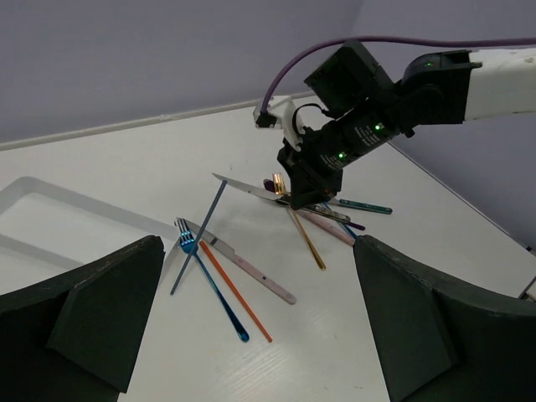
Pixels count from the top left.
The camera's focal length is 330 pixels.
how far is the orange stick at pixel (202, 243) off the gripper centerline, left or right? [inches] About 4.0 inches to the left, I think.
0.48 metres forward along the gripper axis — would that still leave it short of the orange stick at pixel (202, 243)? No.
